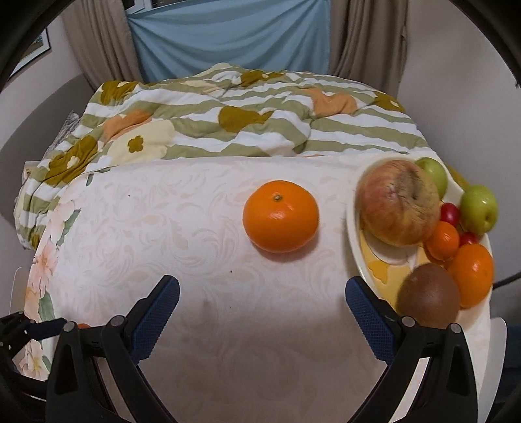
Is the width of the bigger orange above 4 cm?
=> yes
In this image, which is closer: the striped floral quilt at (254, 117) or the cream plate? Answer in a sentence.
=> Looking at the striped floral quilt and the cream plate, what sits nearer the lens is the cream plate.
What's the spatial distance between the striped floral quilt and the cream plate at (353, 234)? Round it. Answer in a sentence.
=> The distance separating the striped floral quilt and the cream plate is roughly 54 cm.
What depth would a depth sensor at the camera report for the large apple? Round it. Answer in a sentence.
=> By my estimate, the large apple is 11 cm from the camera.
